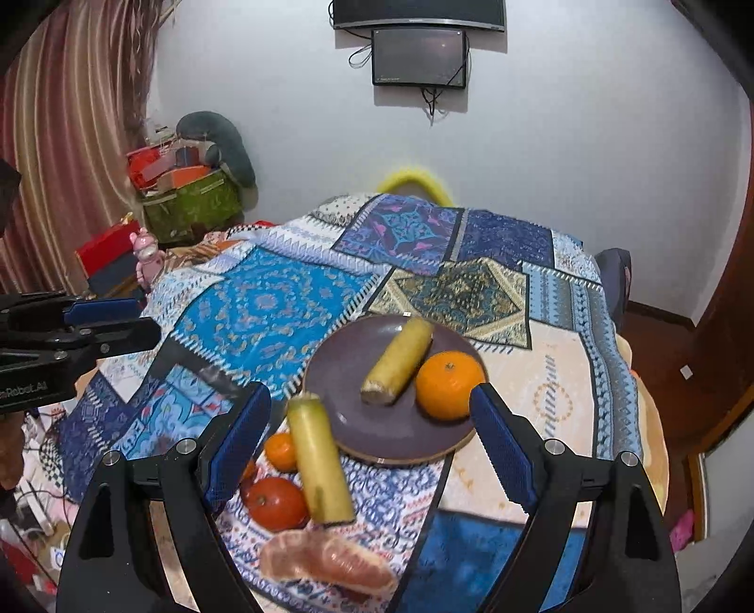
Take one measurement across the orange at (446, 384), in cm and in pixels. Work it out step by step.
True span: about 6.6 cm
Edge pixels: (431, 416), (463, 353)
Apparent span = sqrt((463 - 431)^2 + (416 - 353)^2) = 71 px
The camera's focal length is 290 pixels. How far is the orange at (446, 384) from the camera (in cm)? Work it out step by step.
Distance = focal length * true span / apparent span = 290 * 6.6 / 71 = 27.0 cm
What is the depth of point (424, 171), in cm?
121.1
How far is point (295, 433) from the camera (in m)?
0.223
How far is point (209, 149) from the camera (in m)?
1.186
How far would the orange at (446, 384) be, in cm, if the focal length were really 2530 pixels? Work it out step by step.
Distance = focal length * true span / apparent span = 2530 * 6.6 / 71 = 235.2 cm
